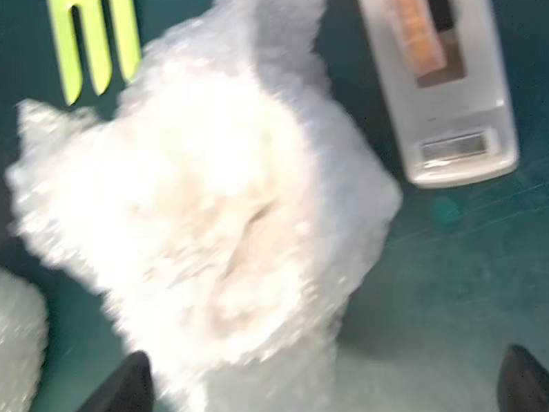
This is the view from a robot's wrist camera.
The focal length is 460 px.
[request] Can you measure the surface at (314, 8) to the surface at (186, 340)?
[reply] It's about 12.1 cm.
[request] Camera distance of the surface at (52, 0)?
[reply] Looks like 33.6 cm.
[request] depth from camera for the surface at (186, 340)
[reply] Estimated at 16.5 cm.
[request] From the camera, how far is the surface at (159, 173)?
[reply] I'd say 17.1 cm.
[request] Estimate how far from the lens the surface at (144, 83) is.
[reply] Roughly 17.7 cm.
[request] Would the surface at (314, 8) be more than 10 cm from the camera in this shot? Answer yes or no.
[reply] yes
